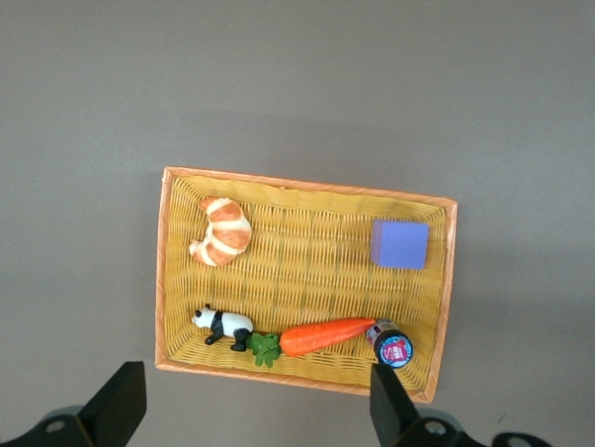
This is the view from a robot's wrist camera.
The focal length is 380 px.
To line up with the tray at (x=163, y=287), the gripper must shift left.
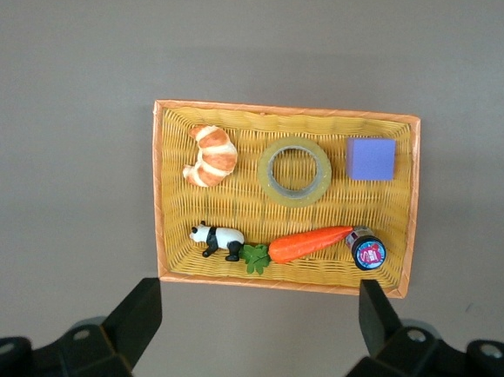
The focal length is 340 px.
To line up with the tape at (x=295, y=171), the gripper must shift right.
